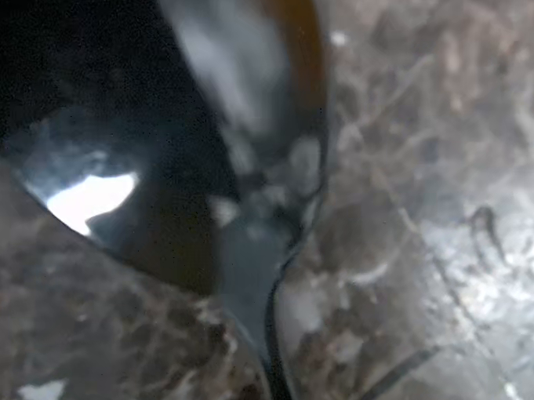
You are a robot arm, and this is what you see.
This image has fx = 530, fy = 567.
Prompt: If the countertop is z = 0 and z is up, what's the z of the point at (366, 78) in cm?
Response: Its height is 0.0 centimeters.

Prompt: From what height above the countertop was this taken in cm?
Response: It's 7.1 centimeters up.

